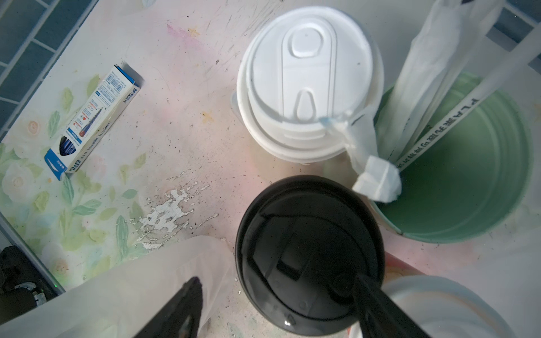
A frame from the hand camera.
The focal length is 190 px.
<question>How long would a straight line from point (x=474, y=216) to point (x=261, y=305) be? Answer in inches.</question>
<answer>Approximately 6.3 inches</answer>
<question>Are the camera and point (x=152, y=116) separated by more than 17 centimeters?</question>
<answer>Yes</answer>
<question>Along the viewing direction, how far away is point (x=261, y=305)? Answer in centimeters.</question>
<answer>Approximately 10.5 centimeters</answer>
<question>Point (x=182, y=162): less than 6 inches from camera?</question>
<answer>No</answer>
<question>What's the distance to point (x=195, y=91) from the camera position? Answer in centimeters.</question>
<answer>Approximately 31.2 centimeters</answer>
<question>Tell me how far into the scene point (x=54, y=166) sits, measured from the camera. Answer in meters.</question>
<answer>Approximately 0.318 meters</answer>
